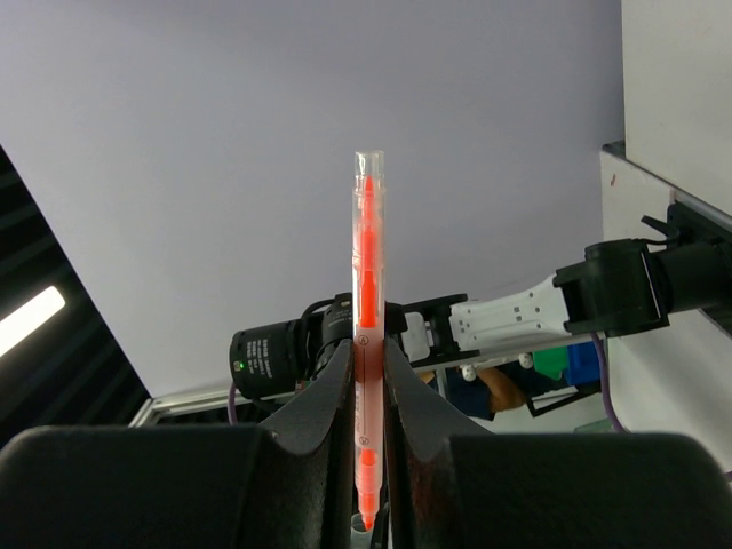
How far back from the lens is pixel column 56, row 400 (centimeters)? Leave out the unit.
209.5
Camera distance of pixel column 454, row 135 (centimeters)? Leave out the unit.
65.5
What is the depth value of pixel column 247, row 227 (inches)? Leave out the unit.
29.5
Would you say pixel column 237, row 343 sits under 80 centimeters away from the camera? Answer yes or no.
Yes
